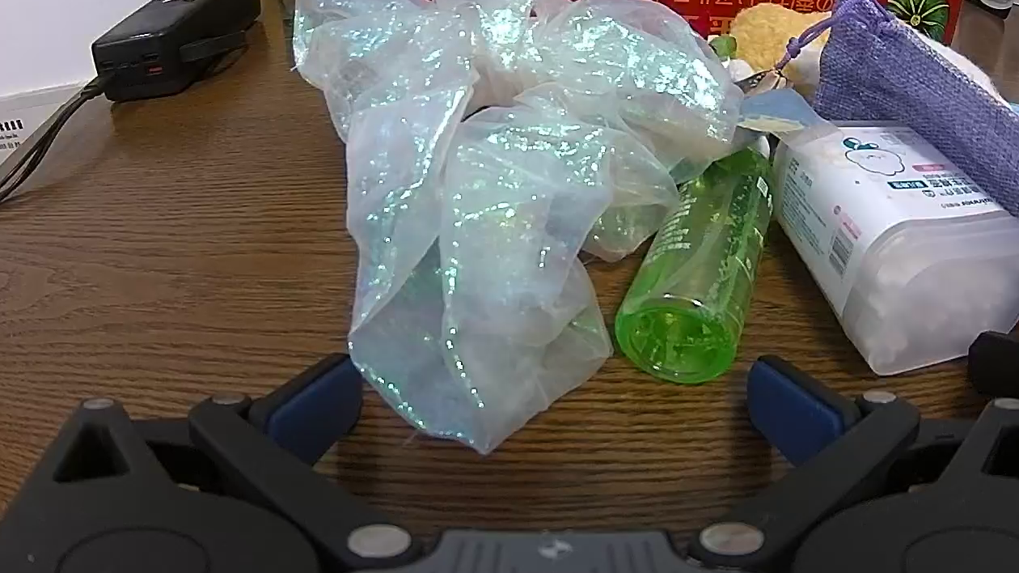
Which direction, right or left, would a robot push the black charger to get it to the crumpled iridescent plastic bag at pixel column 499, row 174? right
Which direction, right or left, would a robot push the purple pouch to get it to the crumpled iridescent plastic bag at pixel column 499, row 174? left
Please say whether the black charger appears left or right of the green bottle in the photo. left
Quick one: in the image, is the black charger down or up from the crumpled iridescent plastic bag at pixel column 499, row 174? up
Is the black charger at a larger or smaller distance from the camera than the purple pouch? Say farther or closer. farther
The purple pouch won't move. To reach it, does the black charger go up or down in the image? down
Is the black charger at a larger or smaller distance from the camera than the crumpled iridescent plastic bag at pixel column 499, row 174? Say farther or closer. farther
